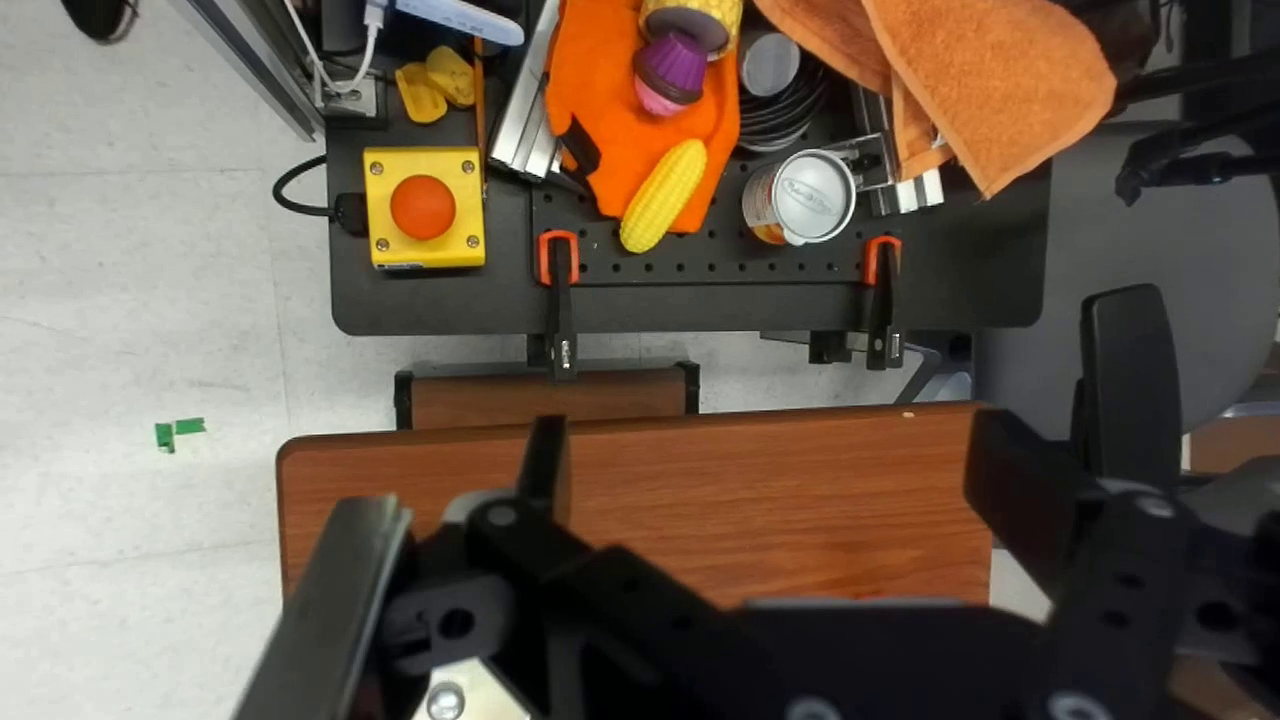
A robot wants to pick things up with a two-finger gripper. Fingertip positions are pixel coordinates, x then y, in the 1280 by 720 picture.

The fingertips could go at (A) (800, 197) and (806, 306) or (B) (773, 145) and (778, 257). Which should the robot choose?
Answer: B

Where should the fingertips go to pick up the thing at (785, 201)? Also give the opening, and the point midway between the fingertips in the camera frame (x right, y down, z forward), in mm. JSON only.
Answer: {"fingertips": [[784, 141], [798, 256]], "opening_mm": 86, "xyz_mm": [112, -124, 556]}

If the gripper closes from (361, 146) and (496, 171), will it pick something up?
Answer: No

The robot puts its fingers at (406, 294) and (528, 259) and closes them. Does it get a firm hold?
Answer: No

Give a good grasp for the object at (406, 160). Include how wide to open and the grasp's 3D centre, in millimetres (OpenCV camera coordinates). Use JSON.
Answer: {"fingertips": [[357, 209], [492, 209]], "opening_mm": 90, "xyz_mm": [-150, -106, 506]}

